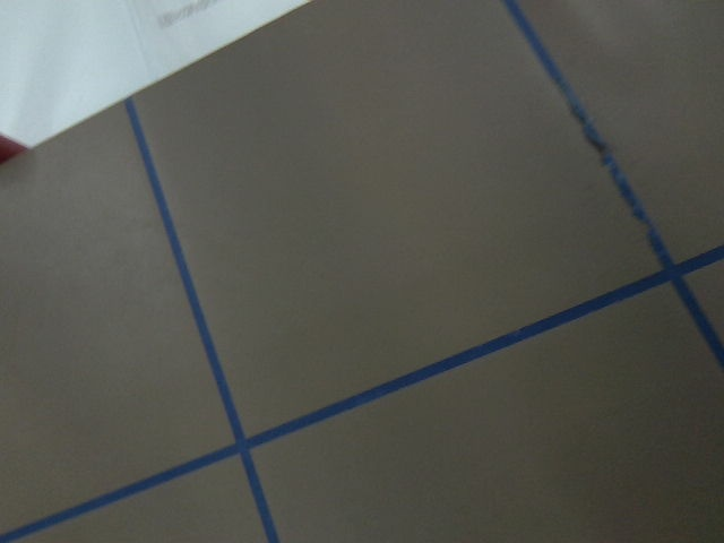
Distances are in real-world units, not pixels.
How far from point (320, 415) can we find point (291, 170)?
0.237 m

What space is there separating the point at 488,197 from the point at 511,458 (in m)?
0.225

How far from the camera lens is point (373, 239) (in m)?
0.489

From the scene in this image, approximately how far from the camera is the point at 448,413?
17.69 inches

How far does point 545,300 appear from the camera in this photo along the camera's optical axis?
44.7cm

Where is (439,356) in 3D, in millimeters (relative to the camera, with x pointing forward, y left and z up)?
(458, -67, -72)

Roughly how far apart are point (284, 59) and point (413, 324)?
30.3cm

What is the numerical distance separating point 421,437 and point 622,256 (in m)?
0.228

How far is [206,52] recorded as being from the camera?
0.688m

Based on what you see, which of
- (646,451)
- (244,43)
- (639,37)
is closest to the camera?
(646,451)

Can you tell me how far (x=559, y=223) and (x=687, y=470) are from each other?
21.7 cm

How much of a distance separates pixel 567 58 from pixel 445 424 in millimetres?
347

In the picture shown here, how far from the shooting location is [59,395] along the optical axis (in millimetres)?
532

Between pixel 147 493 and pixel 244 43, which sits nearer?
pixel 147 493

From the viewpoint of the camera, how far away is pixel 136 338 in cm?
52.4

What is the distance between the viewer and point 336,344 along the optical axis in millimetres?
480

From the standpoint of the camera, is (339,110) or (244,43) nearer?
(339,110)

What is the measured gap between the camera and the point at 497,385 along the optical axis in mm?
445

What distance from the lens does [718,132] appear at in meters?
0.439

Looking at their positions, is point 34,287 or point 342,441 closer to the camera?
point 342,441

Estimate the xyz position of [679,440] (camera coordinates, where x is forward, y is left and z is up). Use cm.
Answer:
(40.8, -24.6, -12.9)

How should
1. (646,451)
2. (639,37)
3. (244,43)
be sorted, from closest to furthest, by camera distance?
(646,451) → (639,37) → (244,43)

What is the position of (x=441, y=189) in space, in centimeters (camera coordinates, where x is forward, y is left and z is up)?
(48.3, -7.3, 7.8)
